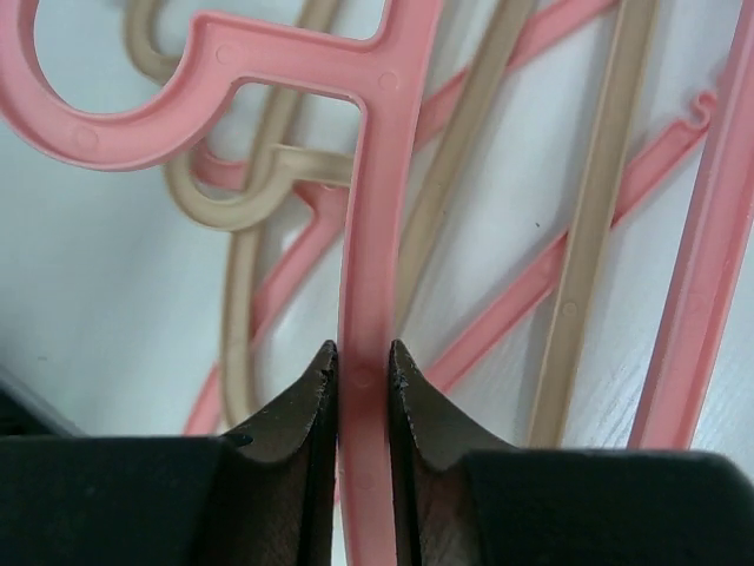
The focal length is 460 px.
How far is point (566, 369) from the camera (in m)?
0.20
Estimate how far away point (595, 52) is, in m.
0.21
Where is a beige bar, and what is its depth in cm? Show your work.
Position in the image: (629, 52)
Endpoints: (574, 219), (608, 226)
Span in pixels = √((608 − 574)² + (226 − 219)²) = 35 px
Actual span ≈ 1.4 cm
Depth = focal length × actual span / span in pixels = 460 × 1.4 / 35 = 18.4 cm
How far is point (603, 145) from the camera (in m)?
0.20
